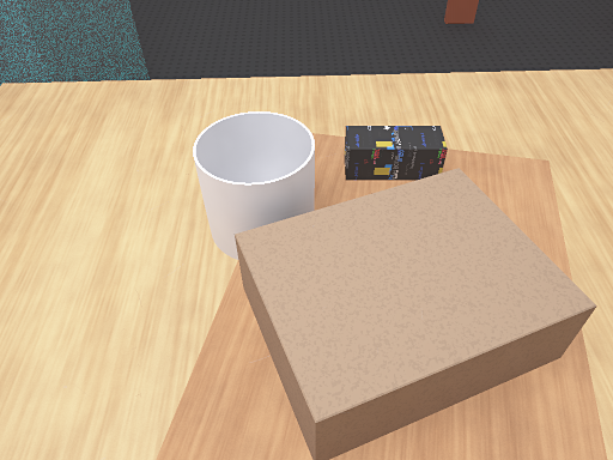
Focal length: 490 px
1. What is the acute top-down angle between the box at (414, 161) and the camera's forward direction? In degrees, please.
About 88°.
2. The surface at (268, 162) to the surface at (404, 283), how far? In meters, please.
About 0.183 metres.
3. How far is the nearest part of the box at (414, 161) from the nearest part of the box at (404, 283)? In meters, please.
About 0.056 metres.
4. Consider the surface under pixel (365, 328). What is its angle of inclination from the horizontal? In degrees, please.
About 0°.
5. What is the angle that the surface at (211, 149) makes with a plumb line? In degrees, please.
About 0°.
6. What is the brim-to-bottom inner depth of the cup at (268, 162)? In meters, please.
About 0.081 metres.
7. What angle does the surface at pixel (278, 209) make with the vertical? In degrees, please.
About 0°.
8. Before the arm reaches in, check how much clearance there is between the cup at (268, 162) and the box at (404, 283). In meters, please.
About 0.016 metres.
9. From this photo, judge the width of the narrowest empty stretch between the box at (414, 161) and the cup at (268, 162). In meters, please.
About 0.048 metres.
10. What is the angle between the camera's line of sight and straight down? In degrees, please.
About 44°.
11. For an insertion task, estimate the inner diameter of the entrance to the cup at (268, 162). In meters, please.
About 0.086 metres.
